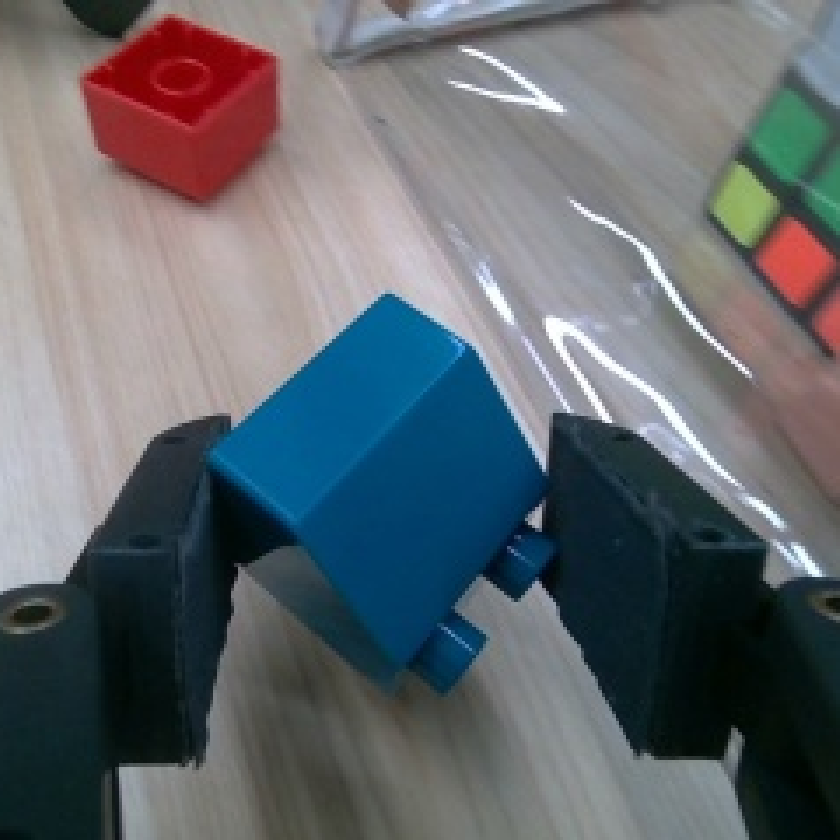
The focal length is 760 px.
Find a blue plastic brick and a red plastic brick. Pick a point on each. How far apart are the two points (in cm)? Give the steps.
Blue plastic brick: at (379, 474), depth ≈ 8.1 cm
Red plastic brick: at (183, 92), depth ≈ 16.4 cm
Offset in the image plane ≈ 8.5 cm
Depth offset = 16.4 - 8.1 = 8.3 cm
Straight-line distance = √(offset in the image plane² + depth offset²) = √(8.5² + 8.3²) = 11.9 cm
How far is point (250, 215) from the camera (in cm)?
17.5
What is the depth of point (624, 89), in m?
0.203
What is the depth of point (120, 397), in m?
0.148
